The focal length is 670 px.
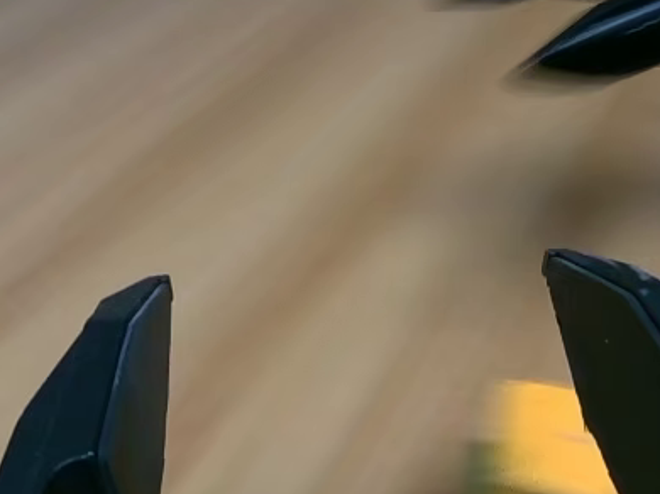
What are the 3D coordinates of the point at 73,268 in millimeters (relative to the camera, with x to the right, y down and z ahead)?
(-174, 14, 443)

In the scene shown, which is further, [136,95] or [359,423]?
[136,95]

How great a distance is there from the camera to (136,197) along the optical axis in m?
0.497

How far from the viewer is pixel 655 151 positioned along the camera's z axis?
494mm

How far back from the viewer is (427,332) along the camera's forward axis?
1.283 ft

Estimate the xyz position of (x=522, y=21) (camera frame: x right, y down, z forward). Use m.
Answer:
(0.181, -0.214, 0.653)

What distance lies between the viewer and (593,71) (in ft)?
0.796

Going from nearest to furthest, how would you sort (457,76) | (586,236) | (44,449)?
(44,449)
(586,236)
(457,76)

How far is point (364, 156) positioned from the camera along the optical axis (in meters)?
0.518

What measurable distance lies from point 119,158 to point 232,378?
244 mm

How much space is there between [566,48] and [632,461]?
17.9cm

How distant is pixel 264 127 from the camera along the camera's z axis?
1.811ft

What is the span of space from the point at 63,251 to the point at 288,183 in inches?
6.64

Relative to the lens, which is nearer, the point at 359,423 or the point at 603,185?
the point at 359,423

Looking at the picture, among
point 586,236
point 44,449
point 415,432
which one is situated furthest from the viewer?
point 586,236

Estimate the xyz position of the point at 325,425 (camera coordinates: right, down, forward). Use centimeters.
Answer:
(-0.3, 9.4, 35.0)

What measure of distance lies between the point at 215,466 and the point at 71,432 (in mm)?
275

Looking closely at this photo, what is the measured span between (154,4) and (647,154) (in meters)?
0.527

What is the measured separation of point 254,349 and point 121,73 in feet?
1.191

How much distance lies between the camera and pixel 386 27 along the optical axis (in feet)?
2.169

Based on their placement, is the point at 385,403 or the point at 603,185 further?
the point at 603,185

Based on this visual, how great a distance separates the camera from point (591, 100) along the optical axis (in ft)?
1.800

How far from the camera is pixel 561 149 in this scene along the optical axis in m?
0.504
